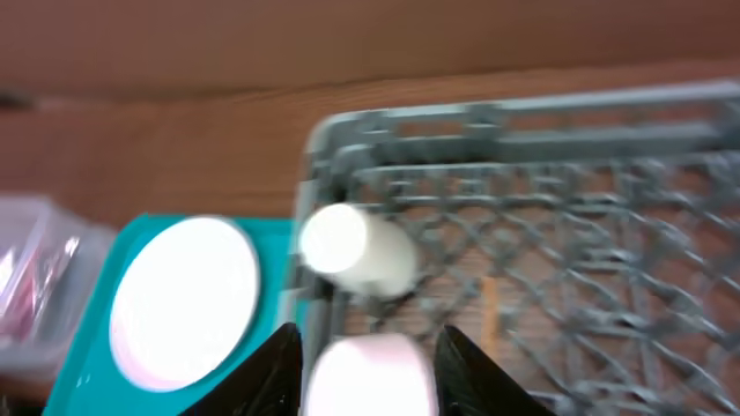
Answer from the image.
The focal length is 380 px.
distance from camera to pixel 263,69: 0.498 m
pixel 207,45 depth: 0.471 m
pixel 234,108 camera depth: 0.551 m
